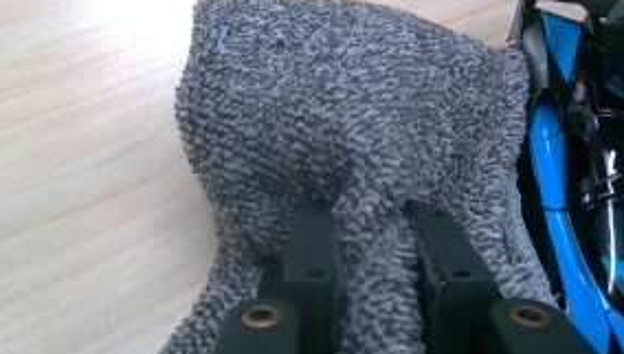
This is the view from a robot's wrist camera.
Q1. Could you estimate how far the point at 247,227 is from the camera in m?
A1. ~0.093m

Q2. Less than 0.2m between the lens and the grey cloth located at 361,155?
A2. Yes

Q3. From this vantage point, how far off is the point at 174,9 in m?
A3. ~0.184m

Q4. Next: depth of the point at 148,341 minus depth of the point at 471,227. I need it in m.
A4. ~0.021m

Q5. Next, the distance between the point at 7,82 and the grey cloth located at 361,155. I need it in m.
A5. ~0.129m

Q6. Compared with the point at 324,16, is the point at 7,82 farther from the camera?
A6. Yes

